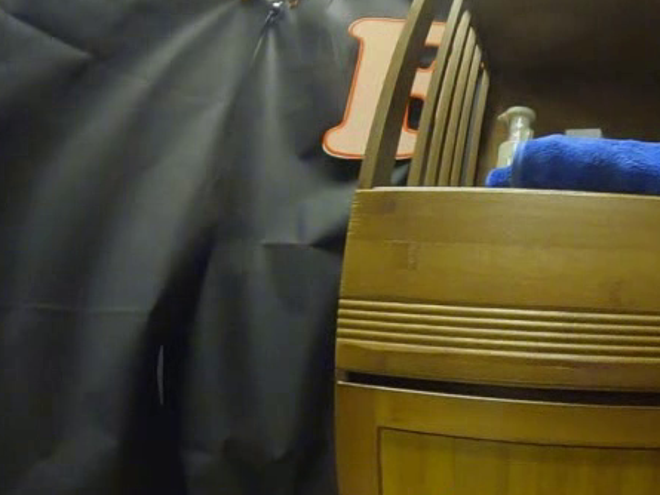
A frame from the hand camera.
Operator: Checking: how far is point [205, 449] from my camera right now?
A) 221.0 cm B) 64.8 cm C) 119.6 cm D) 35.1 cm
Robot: B)
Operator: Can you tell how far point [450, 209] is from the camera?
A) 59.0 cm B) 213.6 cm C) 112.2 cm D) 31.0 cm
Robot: D)
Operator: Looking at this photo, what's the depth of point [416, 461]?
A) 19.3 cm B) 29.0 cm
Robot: B)
